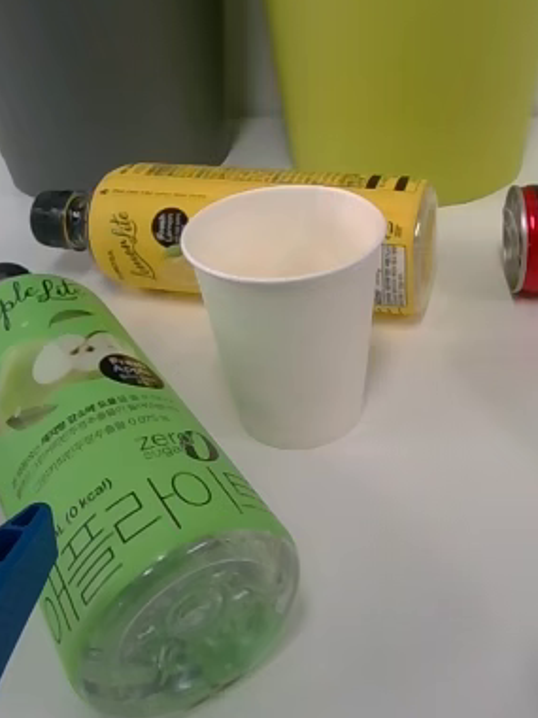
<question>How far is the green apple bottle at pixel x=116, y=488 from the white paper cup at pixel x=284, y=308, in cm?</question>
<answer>7.9</answer>
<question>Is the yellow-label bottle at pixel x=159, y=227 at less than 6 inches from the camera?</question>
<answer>No.</answer>
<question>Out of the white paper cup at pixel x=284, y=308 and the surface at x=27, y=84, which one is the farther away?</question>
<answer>surface at x=27, y=84</answer>
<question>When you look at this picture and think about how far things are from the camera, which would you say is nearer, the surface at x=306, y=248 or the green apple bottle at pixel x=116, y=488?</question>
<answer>green apple bottle at pixel x=116, y=488</answer>
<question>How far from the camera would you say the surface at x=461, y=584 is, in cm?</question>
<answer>23.3</answer>
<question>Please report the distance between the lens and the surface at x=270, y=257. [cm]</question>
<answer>28.9</answer>
